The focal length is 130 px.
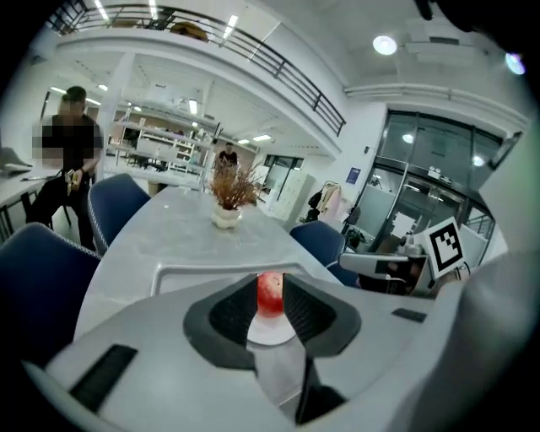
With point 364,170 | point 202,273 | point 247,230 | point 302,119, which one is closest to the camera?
point 202,273

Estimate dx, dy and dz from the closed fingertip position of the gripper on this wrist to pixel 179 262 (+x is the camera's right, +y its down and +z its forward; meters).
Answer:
(-0.220, 0.058, 0.142)

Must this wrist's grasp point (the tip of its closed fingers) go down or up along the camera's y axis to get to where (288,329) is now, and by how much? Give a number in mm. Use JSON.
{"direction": "down", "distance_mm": 165}

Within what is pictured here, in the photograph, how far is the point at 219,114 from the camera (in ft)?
11.219

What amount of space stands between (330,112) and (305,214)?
10.551ft

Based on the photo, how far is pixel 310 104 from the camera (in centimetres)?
246.6

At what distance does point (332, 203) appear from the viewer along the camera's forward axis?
299.6 centimetres

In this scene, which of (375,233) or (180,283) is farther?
(375,233)

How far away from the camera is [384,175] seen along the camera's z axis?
2600 mm

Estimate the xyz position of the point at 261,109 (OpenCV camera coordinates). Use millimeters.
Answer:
(-223, -2726, 2702)

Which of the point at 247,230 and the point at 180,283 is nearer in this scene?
the point at 180,283

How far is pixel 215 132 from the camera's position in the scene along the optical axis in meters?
1.840

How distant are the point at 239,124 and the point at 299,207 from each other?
147.09 inches

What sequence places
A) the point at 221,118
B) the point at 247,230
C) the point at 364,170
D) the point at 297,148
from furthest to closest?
the point at 297,148, the point at 221,118, the point at 364,170, the point at 247,230

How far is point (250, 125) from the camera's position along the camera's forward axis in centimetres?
385.0

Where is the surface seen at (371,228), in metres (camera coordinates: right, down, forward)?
(2.610, 0.328, 2.752)

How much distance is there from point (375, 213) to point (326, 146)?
2.193 metres

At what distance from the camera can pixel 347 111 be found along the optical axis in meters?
3.078

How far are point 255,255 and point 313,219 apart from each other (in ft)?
10.620

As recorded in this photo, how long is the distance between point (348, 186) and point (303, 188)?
136.9 cm

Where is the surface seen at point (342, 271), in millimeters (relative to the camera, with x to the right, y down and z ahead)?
(372, 288, 574)

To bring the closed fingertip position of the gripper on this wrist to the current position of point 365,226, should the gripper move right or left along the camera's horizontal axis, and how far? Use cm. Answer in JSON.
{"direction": "right", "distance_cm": 251.0}

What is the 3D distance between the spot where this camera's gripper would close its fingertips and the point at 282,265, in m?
0.274

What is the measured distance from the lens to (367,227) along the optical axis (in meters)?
2.842

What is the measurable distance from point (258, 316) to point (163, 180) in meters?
2.545

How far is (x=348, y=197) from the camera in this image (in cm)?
292.1

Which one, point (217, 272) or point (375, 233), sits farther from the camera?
point (375, 233)
